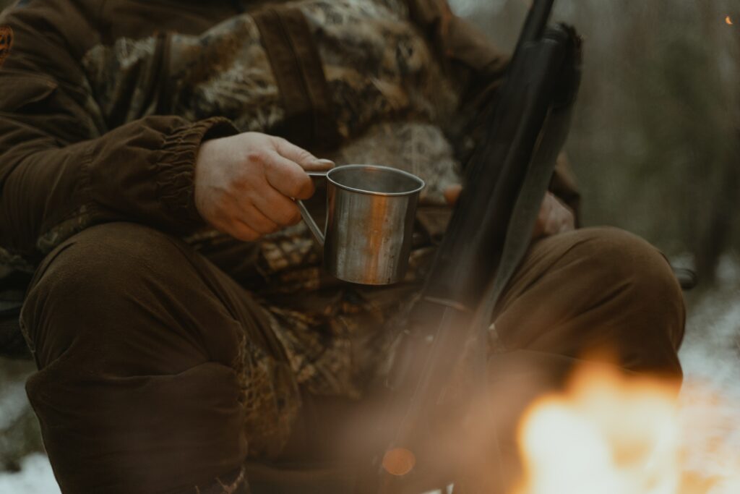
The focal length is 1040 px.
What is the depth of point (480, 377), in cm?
98.5
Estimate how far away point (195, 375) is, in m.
0.870
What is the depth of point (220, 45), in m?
1.077
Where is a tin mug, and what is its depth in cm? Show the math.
Pixel: (367, 222)
Endpoints: (361, 283), (371, 165)
Span in the image = √((371 - 361)² + (283 - 165)²) = 118 px
True span ≈ 9.4 cm
Distance from the camera = focal length · true span / span in the image = 1040 · 9.4 / 118 = 82.8 cm
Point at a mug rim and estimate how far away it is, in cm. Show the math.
Pixel: (373, 192)
Endpoints: (327, 175), (426, 185)
Span in the image = √((426 - 327)² + (185 - 175)²) = 100 px
True span ≈ 8.0 cm
Distance from the camera = focal length · true span / span in the image = 1040 · 8.0 / 100 = 83.2 cm
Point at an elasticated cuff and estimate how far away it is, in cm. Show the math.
Pixel: (185, 167)
Endpoints: (172, 216), (201, 120)
Span in the image = √((201 - 172)² + (216 - 120)²) = 100 px
True span ≈ 8.8 cm
Distance from the camera = focal length · true span / span in the image = 1040 · 8.8 / 100 = 91.5 cm
